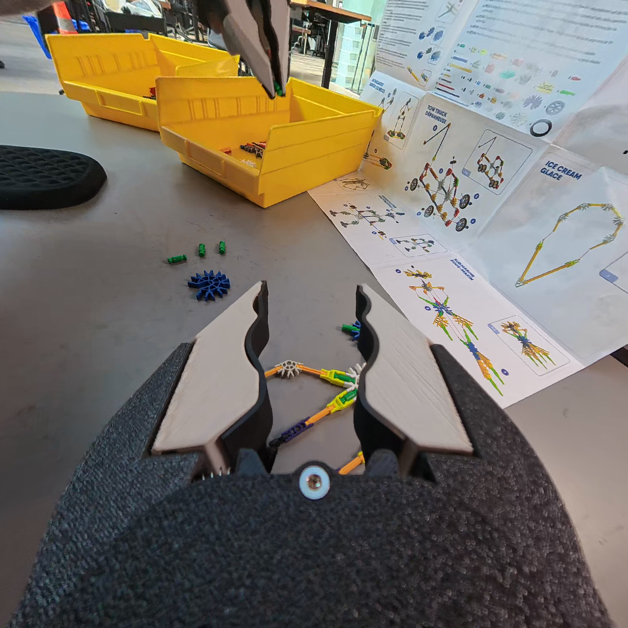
1. Is the point at 41,274 or the unfolded instruction sheet at pixel 493,220 the nearer one?
The point at 41,274.
2. From the camera, how far is the blue snowflake connector at pixel 209,285?
250 mm.
3. Has the green rod at pixel 351,329 got more than 120 mm of space between it and the camera?
Yep.
4. How far away does the point at 175,23 sit from the point where this was shot?
3899 mm.
